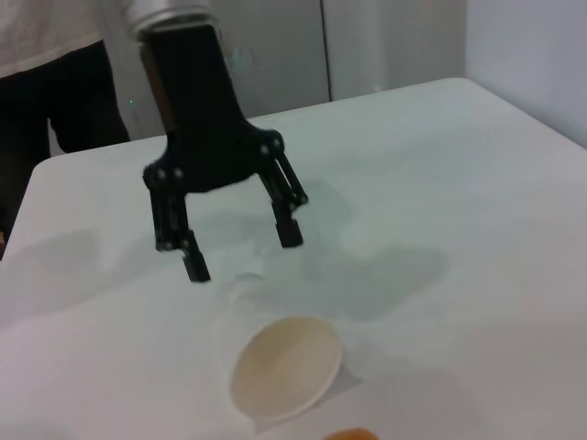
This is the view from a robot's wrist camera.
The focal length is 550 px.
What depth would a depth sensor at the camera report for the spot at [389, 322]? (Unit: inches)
16.7
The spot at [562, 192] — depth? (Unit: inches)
21.9
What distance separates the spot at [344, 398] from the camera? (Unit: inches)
14.6
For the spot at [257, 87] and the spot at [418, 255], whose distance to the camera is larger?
spot at [257, 87]
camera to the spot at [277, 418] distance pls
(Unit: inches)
13.9
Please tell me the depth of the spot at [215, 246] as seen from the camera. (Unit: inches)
20.9
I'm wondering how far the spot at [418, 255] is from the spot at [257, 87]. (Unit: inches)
49.4
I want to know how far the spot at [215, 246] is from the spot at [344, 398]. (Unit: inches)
8.5
